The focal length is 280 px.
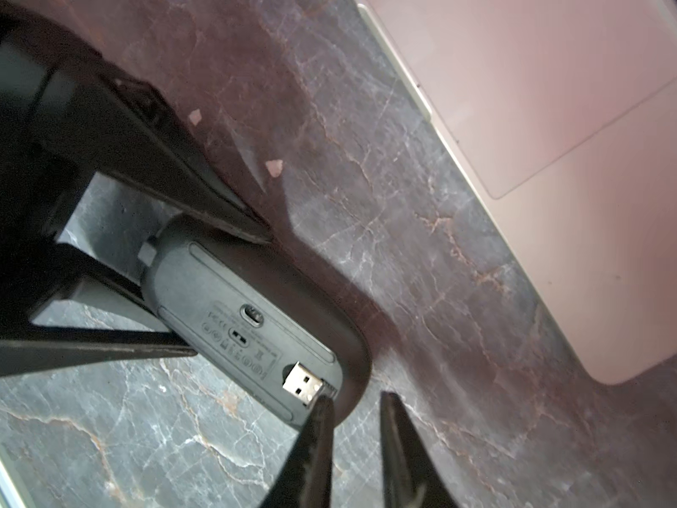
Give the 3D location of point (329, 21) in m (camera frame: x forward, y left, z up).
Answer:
(0.130, 0.004, 0.101)

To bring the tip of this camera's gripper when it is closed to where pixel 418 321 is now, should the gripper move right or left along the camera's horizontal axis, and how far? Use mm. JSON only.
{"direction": "right", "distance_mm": 32}

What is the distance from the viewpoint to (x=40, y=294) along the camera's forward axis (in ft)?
0.382

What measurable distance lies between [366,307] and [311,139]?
7.9 cm

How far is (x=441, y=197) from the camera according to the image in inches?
4.98

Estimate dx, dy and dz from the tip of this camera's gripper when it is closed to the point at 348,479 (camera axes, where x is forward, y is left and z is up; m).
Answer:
(0.050, 0.000, -0.057)

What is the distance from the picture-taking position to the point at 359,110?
13.1 cm

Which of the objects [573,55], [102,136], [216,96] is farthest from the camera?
[216,96]

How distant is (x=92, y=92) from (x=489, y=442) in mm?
191

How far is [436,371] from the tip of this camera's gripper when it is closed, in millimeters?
55

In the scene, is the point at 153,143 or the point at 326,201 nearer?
the point at 153,143

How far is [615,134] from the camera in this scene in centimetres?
10.3

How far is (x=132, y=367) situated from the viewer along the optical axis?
166mm

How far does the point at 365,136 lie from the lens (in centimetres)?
13.1

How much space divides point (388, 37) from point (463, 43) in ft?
0.103

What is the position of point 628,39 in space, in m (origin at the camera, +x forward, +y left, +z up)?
(0.100, -0.111, 0.076)

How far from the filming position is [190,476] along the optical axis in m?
0.164

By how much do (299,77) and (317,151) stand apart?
3.4cm

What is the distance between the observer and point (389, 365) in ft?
0.450

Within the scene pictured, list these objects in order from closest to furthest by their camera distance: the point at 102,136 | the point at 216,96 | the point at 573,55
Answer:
the point at 102,136 → the point at 573,55 → the point at 216,96

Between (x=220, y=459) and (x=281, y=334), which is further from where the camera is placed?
(x=220, y=459)

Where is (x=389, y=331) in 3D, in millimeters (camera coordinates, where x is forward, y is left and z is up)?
(136, -25, -34)

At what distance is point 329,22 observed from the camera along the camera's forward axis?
0.427 ft

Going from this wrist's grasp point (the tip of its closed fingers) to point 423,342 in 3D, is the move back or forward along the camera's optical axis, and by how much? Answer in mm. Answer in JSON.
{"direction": "forward", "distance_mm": 37}

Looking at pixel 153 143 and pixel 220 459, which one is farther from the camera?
pixel 220 459

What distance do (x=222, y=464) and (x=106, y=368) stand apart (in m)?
0.083

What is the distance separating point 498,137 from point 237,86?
0.405 ft
